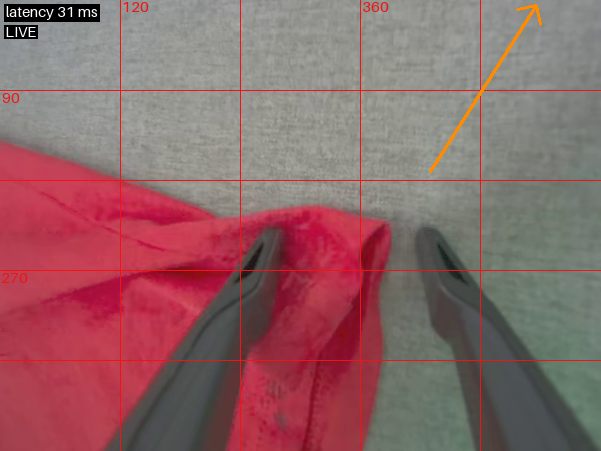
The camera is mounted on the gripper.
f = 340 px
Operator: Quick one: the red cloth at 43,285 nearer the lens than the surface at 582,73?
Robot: nope
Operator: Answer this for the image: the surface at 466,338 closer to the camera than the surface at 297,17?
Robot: yep
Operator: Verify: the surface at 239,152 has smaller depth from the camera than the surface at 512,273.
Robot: nope
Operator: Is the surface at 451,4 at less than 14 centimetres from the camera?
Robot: yep
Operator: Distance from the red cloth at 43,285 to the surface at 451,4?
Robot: 18 centimetres
